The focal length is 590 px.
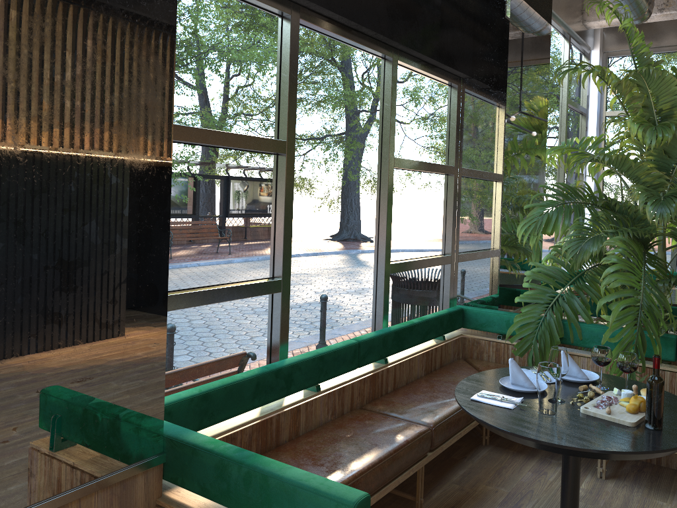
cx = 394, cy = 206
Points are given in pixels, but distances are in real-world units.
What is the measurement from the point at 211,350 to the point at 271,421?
441mm

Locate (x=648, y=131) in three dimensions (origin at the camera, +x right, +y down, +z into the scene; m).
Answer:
(1.71, -0.50, 3.95)

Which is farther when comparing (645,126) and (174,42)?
(645,126)

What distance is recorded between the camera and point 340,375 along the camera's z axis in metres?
3.19

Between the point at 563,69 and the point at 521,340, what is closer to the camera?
the point at 521,340

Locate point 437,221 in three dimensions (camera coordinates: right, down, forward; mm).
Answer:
(330, 109, 4518)

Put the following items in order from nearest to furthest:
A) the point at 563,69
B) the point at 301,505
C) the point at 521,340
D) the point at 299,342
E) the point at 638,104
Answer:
the point at 301,505 < the point at 299,342 < the point at 521,340 < the point at 638,104 < the point at 563,69

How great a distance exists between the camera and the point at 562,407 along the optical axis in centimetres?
261

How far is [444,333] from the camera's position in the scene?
4242 mm

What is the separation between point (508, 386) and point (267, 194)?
1527 millimetres

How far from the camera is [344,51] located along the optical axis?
3.44 meters

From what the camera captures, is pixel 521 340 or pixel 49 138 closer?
pixel 49 138

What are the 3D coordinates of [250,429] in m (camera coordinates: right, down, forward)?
(-0.65, 1.00, 2.63)

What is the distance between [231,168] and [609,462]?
3.02 meters

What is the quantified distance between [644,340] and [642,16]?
12.3 ft

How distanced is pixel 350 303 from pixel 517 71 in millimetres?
2317

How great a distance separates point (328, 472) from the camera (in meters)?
2.52

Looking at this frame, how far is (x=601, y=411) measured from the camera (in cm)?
252

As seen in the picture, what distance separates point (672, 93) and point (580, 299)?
1.66 m

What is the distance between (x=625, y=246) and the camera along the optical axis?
3.89m

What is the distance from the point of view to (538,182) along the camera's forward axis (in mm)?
5178

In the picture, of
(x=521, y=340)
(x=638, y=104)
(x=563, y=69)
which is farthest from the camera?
(x=563, y=69)

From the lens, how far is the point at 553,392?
8.21 feet
